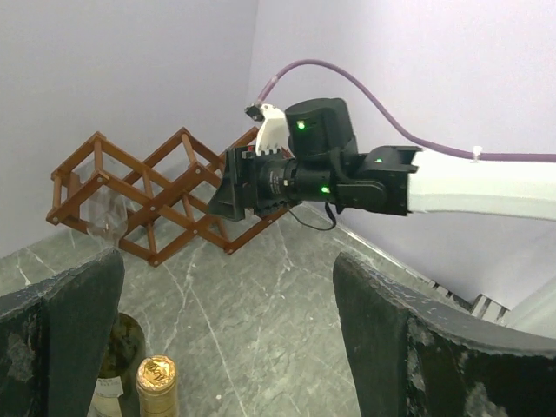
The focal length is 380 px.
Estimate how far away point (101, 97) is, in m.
0.712
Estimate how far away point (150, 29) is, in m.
0.713
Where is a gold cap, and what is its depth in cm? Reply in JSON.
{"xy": [155, 380], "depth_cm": 26.2}
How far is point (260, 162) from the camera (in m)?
0.503
